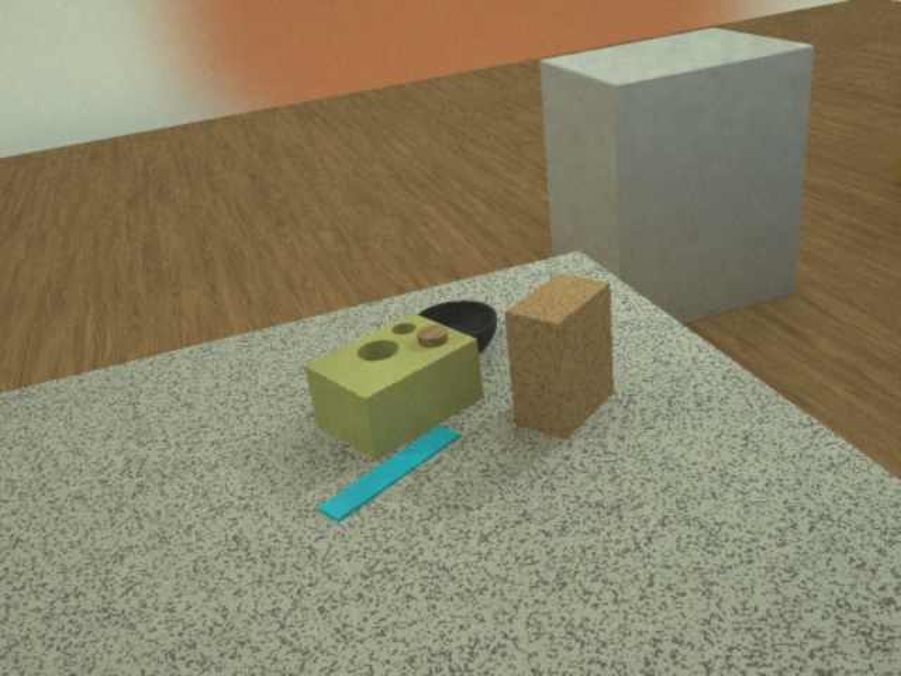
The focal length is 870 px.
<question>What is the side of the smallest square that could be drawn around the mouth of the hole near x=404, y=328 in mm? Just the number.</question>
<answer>21</answer>
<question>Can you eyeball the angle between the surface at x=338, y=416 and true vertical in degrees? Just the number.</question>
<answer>0</answer>
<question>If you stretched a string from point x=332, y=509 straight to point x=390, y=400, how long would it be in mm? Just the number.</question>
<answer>93</answer>
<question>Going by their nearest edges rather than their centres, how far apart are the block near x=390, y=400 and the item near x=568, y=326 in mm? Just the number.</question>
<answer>46</answer>
